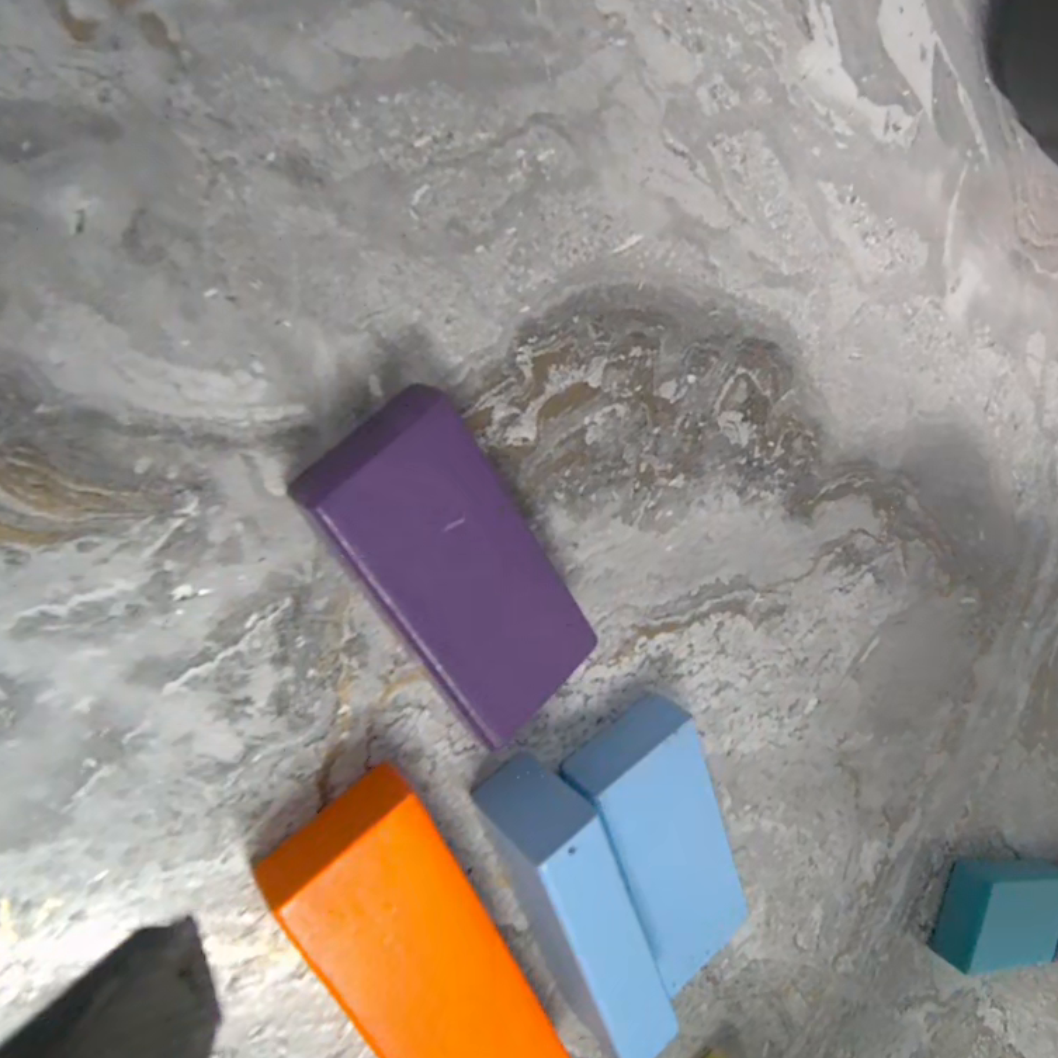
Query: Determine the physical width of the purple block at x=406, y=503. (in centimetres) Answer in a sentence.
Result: Width-wise, the purple block at x=406, y=503 comes in at 2.8 centimetres.
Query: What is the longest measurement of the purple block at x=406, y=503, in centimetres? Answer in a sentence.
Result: The estimated length of the purple block at x=406, y=503 is 6.1 centimetres.
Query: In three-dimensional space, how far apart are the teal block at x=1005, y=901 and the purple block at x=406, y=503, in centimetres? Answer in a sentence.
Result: Taking depth into account, the teal block at x=1005, y=901 and the purple block at x=406, y=503 are 25.4 centimetres apart.
